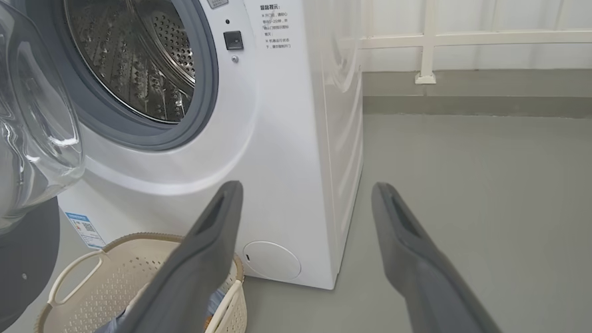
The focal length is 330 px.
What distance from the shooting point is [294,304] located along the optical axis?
610 millimetres

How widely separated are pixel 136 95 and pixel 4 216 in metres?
0.415

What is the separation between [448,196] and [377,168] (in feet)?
0.670

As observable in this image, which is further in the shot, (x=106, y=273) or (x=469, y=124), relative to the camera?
(x=469, y=124)

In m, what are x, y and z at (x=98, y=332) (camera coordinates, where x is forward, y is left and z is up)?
(0.550, 0.336, -0.282)

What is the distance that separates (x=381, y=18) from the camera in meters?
1.181

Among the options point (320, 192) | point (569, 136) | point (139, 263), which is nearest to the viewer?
point (320, 192)

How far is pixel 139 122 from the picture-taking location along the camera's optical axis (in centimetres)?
59.1

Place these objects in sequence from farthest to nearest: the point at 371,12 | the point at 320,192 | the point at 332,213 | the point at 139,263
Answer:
the point at 371,12, the point at 139,263, the point at 332,213, the point at 320,192

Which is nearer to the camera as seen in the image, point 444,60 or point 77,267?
point 77,267

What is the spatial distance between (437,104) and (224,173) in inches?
34.81

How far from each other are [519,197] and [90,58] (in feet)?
3.129

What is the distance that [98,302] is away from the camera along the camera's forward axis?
57.5cm

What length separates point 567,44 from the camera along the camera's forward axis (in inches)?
43.94

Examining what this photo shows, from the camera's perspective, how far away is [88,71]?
22.95 inches

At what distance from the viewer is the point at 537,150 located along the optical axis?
89.1 centimetres

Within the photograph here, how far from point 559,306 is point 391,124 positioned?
70.4 cm

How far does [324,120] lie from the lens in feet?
1.457

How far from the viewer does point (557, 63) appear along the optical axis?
1159mm

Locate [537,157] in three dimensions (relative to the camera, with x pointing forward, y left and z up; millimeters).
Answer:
(866, -649, 24)

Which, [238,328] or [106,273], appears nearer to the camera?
[238,328]

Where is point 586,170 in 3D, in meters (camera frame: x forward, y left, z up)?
(0.795, -0.724, -0.009)

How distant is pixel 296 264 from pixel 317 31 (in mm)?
384
